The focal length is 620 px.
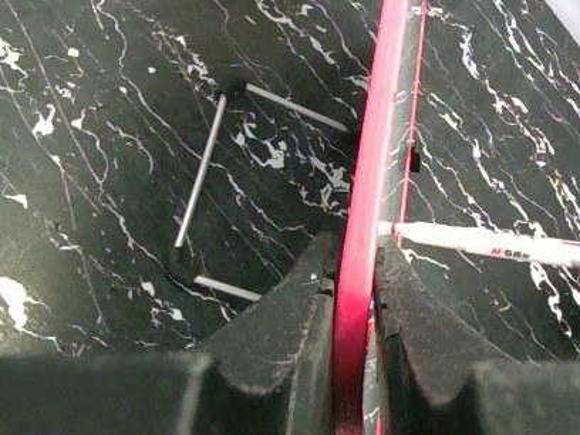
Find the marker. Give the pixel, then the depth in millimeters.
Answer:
(540, 249), 227 millimeters

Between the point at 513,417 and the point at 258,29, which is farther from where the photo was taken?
the point at 258,29

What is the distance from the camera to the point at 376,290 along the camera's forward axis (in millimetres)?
118

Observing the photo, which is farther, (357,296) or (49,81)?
(49,81)

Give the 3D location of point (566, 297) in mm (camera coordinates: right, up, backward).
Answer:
(264, -77, -565)

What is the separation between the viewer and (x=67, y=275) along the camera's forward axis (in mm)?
342

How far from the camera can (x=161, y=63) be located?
1.368ft

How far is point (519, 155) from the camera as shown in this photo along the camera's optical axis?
0.606 meters

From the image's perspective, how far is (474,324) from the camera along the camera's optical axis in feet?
1.606

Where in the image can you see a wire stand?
(203,171)

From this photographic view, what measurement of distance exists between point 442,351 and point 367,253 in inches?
1.62

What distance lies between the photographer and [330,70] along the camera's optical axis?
50.0cm

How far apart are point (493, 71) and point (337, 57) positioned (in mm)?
219

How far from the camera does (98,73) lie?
39.0cm

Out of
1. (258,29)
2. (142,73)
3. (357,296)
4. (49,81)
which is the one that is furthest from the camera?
(258,29)

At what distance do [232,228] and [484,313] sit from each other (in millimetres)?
231

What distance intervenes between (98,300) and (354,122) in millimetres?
246

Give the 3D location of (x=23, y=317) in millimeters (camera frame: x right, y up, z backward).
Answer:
(-131, -49, -325)

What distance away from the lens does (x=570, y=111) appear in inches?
27.44
